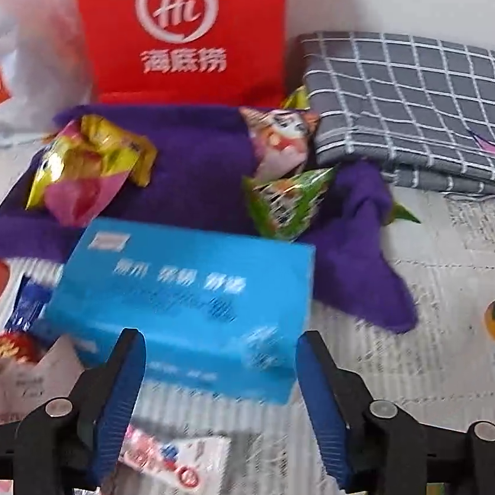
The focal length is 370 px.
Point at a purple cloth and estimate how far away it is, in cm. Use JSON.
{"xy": [188, 173], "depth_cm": 36.1}
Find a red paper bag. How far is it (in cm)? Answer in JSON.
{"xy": [183, 1], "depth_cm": 31.0}
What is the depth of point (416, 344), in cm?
23.2
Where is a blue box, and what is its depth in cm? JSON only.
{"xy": [183, 309], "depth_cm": 19.5}
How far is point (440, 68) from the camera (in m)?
0.374
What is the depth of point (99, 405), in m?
0.078
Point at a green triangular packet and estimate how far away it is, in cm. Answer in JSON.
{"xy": [286, 200], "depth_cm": 27.9}
